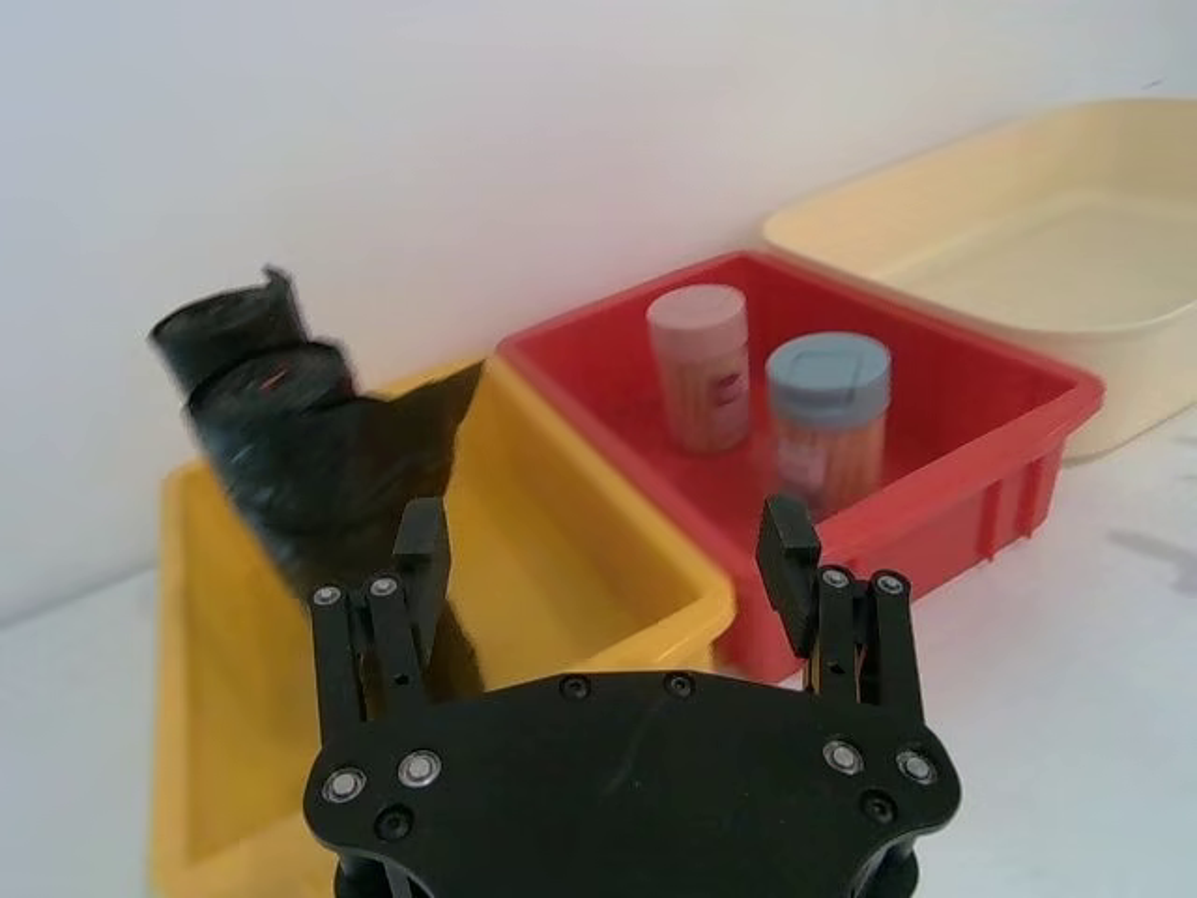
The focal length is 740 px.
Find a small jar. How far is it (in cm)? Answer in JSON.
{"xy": [829, 378], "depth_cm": 30.1}
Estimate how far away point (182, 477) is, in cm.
35.9
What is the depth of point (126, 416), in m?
0.395
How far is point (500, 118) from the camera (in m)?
0.417
